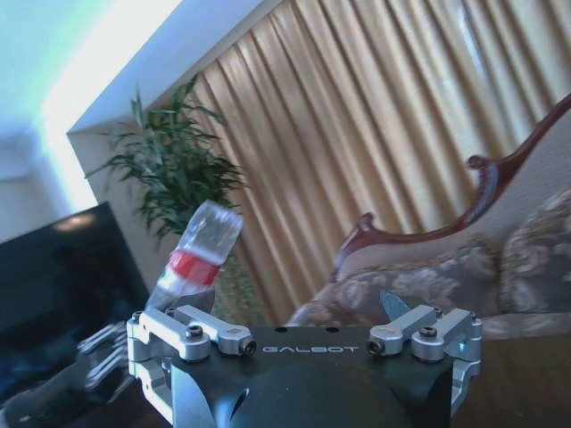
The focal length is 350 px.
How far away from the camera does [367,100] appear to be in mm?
2180

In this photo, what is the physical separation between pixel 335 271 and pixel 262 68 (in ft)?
5.05

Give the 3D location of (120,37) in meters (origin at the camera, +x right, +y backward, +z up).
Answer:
(-0.929, -1.998, 1.037)

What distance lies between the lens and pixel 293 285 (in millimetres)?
2819

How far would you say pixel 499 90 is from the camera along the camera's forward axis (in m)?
1.81

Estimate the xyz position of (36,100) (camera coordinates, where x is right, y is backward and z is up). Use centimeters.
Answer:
(-170.3, -239.5, 80.5)

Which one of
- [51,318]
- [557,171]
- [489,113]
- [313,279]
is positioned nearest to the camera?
[557,171]

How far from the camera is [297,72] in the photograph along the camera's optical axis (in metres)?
2.37

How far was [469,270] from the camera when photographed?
4.465ft

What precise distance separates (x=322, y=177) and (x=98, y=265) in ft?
5.41

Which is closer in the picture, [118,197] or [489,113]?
[489,113]

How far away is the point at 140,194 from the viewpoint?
2886 mm

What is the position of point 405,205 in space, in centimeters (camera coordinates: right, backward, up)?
(78.5, -221.5, 6.9)

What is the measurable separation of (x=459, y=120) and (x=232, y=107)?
1609mm

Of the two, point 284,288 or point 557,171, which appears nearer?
point 557,171

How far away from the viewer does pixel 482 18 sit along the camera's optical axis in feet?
5.84

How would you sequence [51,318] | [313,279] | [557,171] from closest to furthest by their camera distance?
[557,171] → [51,318] → [313,279]

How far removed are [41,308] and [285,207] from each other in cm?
175.9

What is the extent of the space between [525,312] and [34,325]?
8.635ft

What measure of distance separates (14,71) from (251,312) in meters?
2.03

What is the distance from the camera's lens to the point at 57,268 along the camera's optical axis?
2.26 meters

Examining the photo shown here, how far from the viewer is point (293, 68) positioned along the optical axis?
238.4 cm

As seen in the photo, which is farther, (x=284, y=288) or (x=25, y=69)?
(x=284, y=288)
